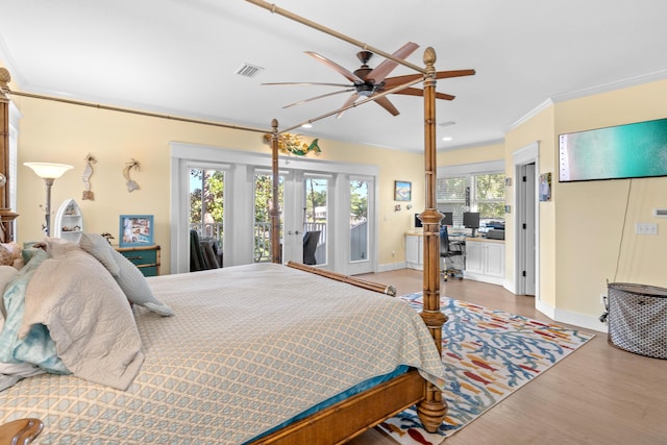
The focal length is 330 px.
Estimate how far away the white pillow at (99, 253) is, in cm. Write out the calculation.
Opposite edges: (80, 236), (119, 271)
True span ≈ 24.8 cm
Span in the image = √((119 - 80)² + (271 - 236)²) = 52 px
Depth = focal length × true span / span in the image = 330 × 24.8 / 52 = 157.4 cm
